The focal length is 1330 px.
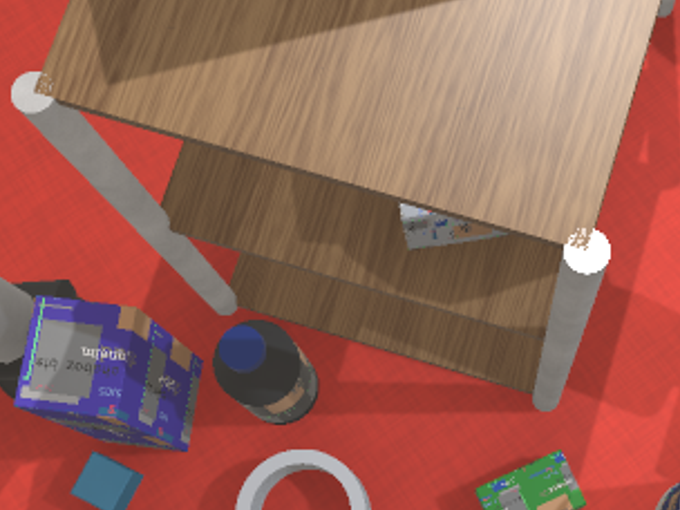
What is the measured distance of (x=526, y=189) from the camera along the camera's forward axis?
60.1 cm

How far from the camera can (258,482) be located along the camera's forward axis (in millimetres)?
1001

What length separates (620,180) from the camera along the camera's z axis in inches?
42.41

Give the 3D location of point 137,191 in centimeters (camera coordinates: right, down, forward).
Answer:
(-11.6, -3.7, 78.3)

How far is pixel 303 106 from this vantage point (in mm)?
623

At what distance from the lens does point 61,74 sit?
640 millimetres

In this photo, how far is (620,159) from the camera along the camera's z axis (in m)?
1.081

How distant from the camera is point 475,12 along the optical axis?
0.625 m

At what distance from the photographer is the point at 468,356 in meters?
1.046

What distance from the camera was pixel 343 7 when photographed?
2.077ft
